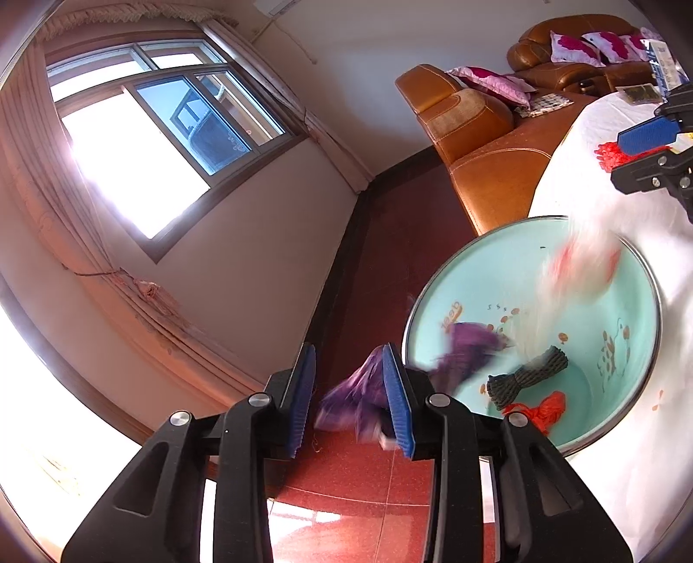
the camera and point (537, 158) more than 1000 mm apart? no
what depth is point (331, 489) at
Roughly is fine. 73 cm
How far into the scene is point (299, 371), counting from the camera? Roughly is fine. 10 cm
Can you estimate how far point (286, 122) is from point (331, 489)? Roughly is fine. 257 cm
